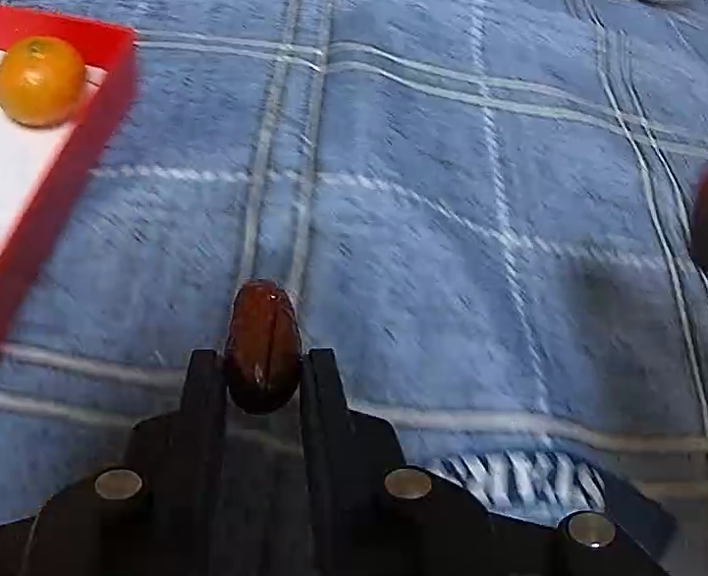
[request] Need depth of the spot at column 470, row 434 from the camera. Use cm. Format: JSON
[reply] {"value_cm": 15.4}
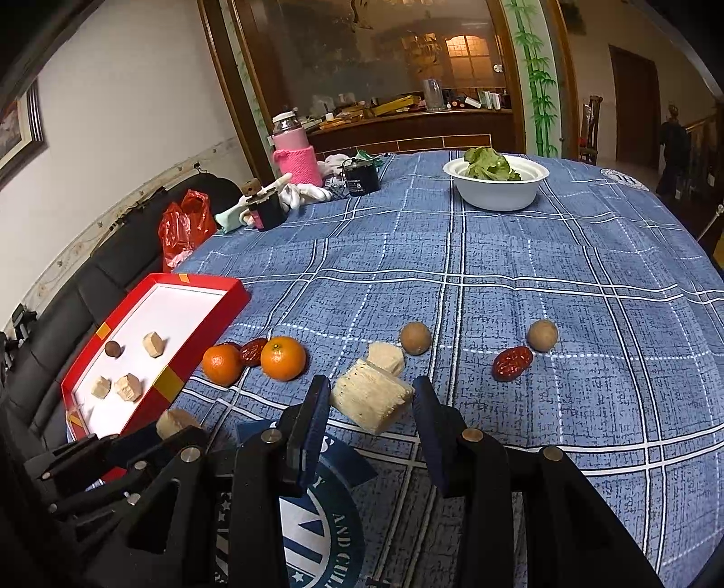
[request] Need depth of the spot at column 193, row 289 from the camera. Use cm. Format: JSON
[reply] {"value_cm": 32.6}
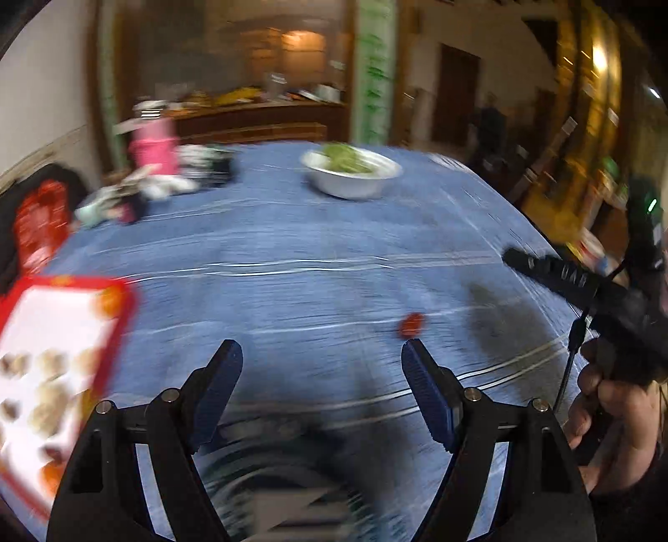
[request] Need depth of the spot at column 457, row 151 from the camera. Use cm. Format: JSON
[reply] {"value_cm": 372.2}
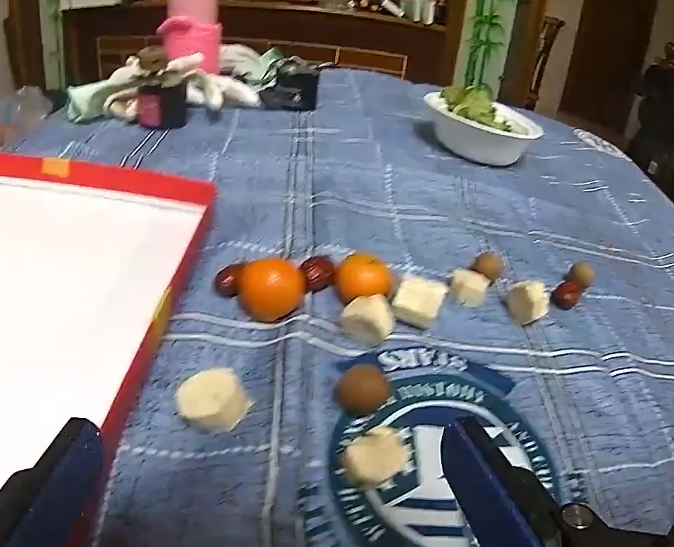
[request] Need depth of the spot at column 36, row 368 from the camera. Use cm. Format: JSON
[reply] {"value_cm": 18.4}
